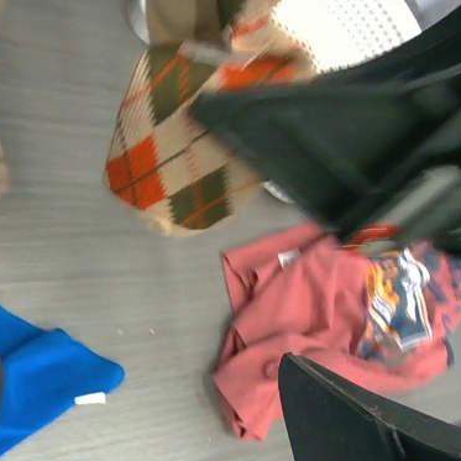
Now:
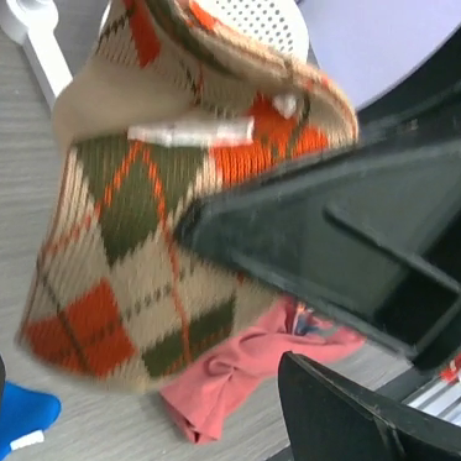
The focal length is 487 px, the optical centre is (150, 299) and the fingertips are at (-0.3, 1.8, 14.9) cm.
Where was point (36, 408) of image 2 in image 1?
[102, 372]
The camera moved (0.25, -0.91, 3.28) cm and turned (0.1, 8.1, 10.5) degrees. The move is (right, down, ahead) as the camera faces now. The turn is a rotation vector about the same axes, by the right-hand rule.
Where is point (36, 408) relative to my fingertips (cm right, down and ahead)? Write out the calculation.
In image 1: (102, 372)
Lens distortion: small
With the camera's turn undone = (102, 372) rotated by (-0.1, -8.1, -10.5) degrees = (46, 389)
Disparity in y = 389 - 408 = -19 px
Pixels from centre = 389 - 299 = 90 px
Depth = (focal length * move down - pixels from centre * move ahead) / disparity = (487 * (-0.91) - 90 * 3.28) / (-19) = (-443.17 - 295.2) / (-19) = -738.37 / (-19) = 38.9 cm
Right of the camera = (x - centre x) * depth / focal length = (36 - 150) * 38.9 / 487 = -9.1 cm
Down from the camera = (y - centre y) * depth / focal length = (408 - 299) * 38.9 / 487 = 8.7 cm
Offset = (right, down, depth) - fingertips = (-9.1, 8.7, 38.9) - (-0.3, 1.8, 14.9) = (-8.8, 6.9, 24.0) cm
If I closed now, would that point be between the fingertips? no
